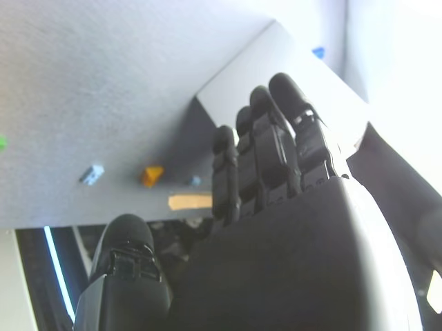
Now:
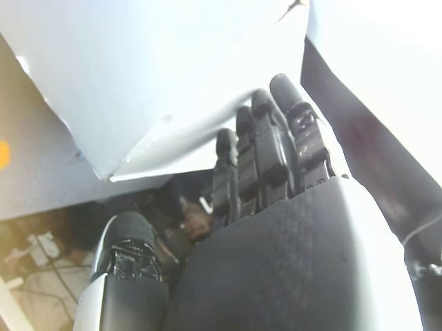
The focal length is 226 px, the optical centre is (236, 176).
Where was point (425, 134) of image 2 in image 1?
out of view
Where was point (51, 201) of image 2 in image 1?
[155, 214]
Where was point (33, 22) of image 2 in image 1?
[230, 112]
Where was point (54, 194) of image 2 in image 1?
[160, 209]
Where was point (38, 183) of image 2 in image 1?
[158, 198]
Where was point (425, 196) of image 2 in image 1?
out of view
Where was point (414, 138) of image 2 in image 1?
out of view
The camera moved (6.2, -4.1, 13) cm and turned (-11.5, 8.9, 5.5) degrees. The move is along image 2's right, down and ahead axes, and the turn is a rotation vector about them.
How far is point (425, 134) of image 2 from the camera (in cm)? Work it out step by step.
Same point in image 1: out of view, so can't triangulate
Estimated depth ≈ 34.8 cm
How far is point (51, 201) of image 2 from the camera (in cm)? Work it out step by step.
Same point in image 1: (155, 214)
Lens distortion: small
With the camera's turn undone = (155, 214) rotated by (11.5, -8.9, -5.5) degrees = (117, 179)
Parallax in x = 117 - 51 = 66 px
Pixels from centre = 117 - 236 = -119 px
Depth = (focal length · move right - pixels from centre · move ahead) / parallax = (226 · 6.2 - (-119) · 13) / 66 = (1401.2 - (-1547)) / 66 = 2948.2 / 66 = 44.7 cm
